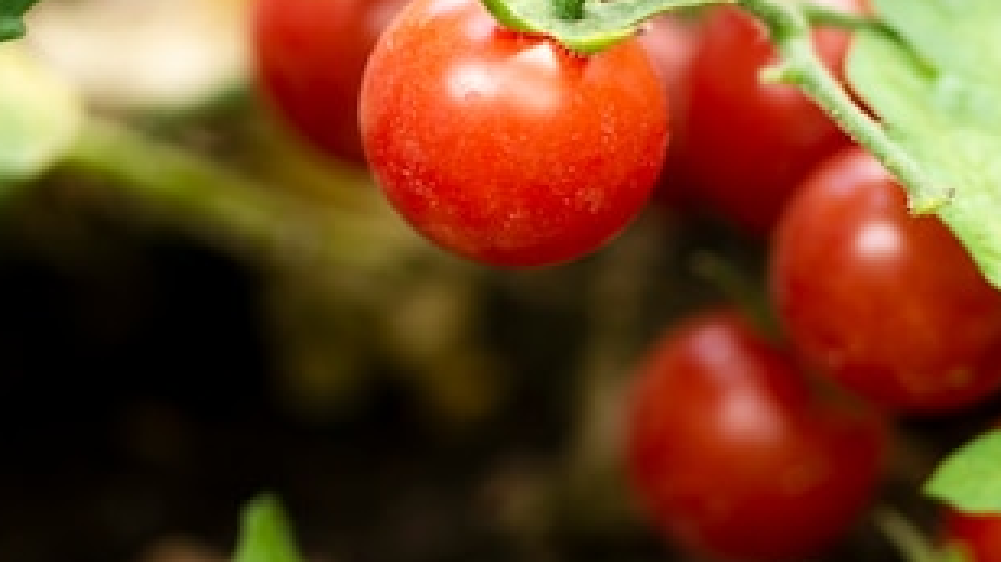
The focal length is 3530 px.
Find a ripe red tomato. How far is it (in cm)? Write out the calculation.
Location: (508, 131)
Opposite edges: (365, 76), (651, 190)
Size in pixels = sqrt((651 - 365)^2 + (190 - 76)^2) = 308 px
Actual size ≈ 2.5 cm
Distance from the camera = focal length * actual size / size in pixels = 3530 * 2.5 / 308 = 28.7 cm
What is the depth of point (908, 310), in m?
0.308
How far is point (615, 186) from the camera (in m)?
0.286
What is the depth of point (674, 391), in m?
0.341
